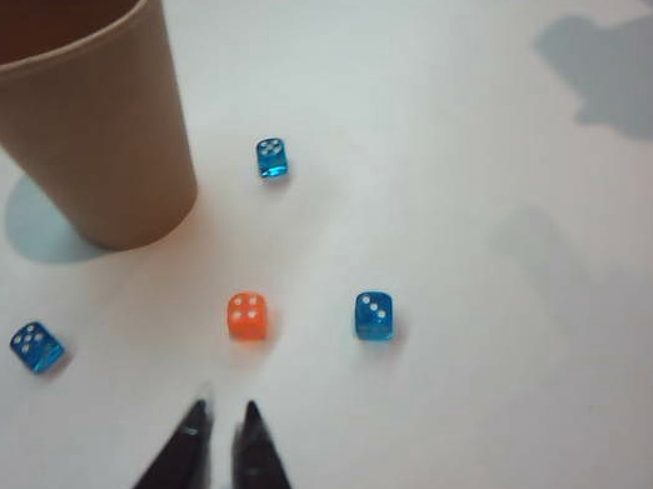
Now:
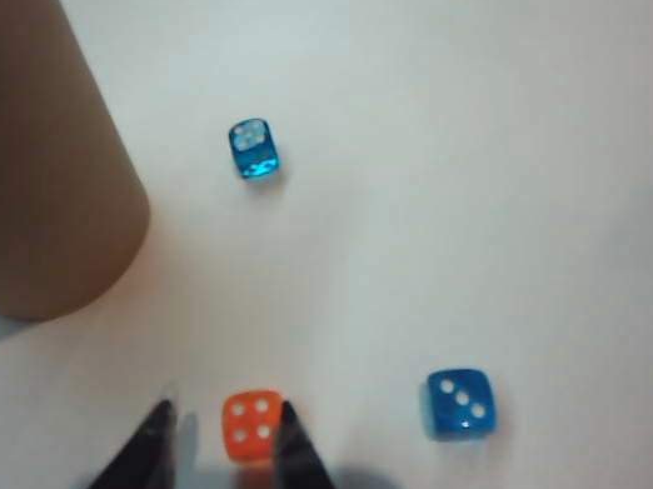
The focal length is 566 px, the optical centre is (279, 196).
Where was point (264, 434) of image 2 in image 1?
[252, 316]
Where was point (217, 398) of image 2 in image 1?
[226, 298]
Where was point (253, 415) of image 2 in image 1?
[247, 305]
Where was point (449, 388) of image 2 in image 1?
[367, 301]
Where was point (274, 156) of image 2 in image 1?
[284, 164]
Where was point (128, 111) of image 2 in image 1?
[190, 127]
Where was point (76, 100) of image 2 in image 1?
[168, 105]
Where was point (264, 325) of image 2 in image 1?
[262, 266]
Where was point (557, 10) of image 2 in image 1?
[494, 91]
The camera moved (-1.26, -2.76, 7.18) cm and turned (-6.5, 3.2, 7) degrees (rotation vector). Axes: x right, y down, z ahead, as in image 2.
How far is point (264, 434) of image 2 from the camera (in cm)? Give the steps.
Match in image 1: (252, 316)
Lens distortion: small
Without the rotation = (252, 316) rotated by (6.5, -3.2, -7) degrees = (232, 255)
Shift in y = 255 - 434 = -179 px
Pixels from centre = 255 - 196 = 59 px
Depth = (focal length * move down - pixels from centre * move ahead) / shift = (566 * (-2.76) - 59 * 7.18) / (-179) = (-1562.16 - 423.62) / (-179) = -1985.78 / (-179) = 11.1 cm
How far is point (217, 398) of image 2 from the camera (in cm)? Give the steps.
Match in image 1: (226, 298)
Lens distortion: small
Without the rotation = (226, 298) rotated by (6.5, -3.2, -7) degrees = (204, 241)
Shift in y = 241 - 398 = -157 px
Pixels from centre = 241 - 196 = 45 px
Depth = (focal length * move down - pixels from centre * move ahead) / shift = (566 * (-2.76) - 45 * 7.18) / (-157) = (-1562.16 - 323.1) / (-157) = -1885.26 / (-157) = 12.0 cm
